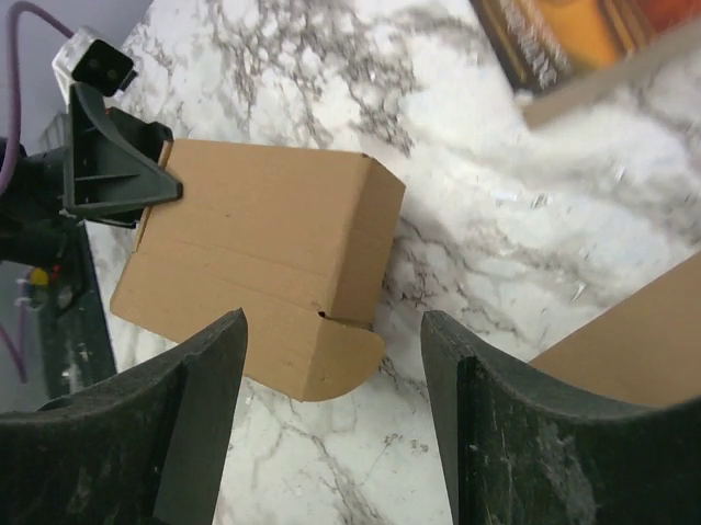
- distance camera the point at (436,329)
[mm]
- I'd estimate 127 millimetres.
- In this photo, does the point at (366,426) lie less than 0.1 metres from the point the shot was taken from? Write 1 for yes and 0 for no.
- 0
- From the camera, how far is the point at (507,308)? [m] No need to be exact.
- The depth is 0.26 metres.
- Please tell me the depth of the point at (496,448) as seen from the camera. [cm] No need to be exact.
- Roughly 8 centimetres from the viewpoint.
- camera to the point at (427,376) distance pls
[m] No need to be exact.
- 0.14 metres, roughly.
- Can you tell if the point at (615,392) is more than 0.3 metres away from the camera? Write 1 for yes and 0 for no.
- 0
